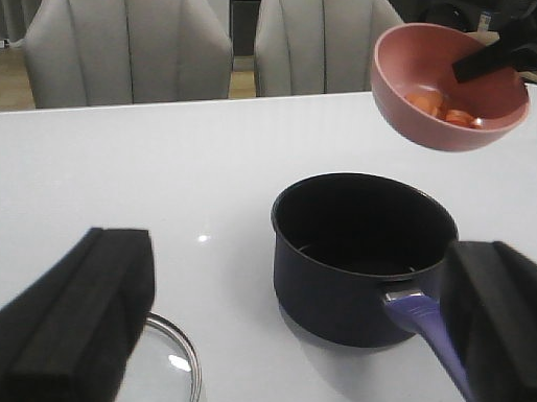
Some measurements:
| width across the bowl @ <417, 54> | 13.0 centimeters |
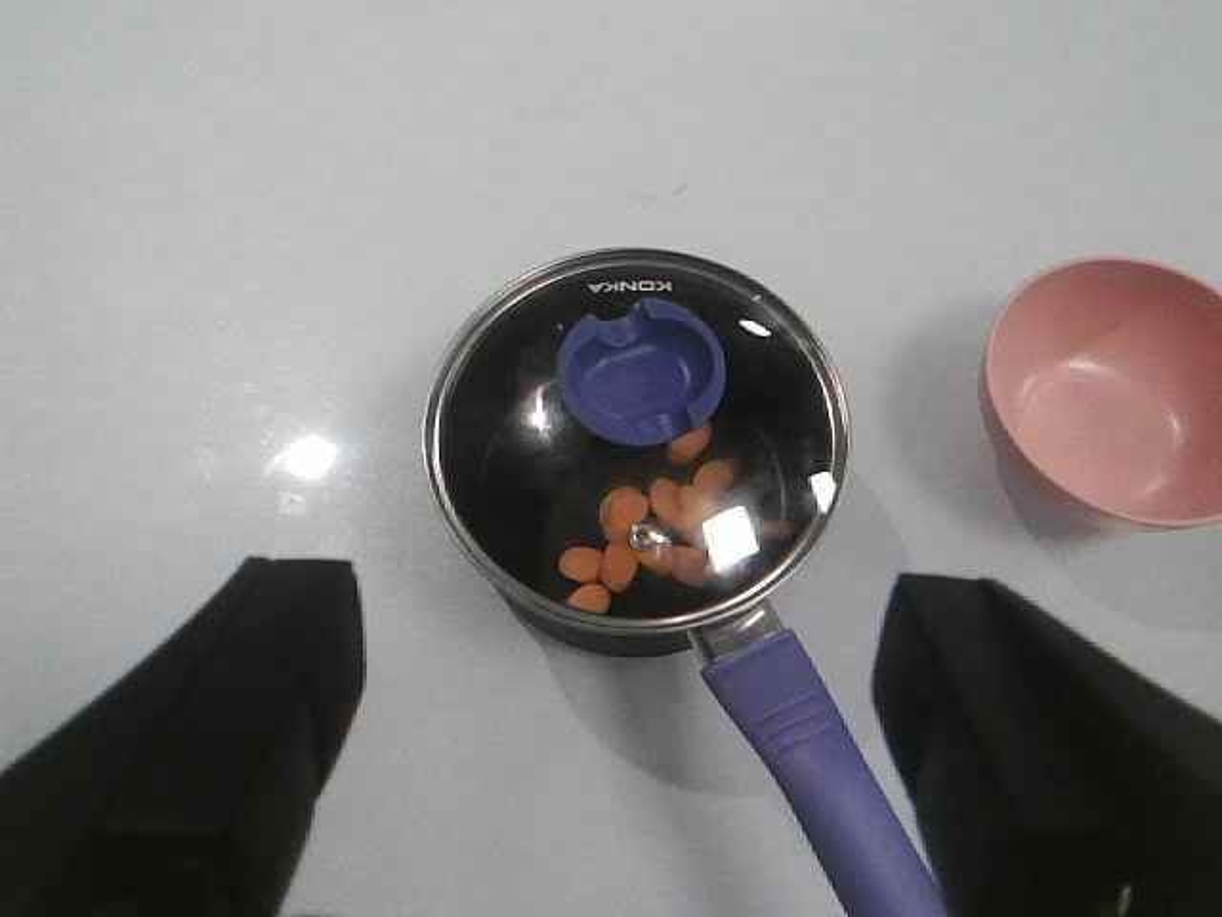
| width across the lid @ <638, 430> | 16.9 centimeters |
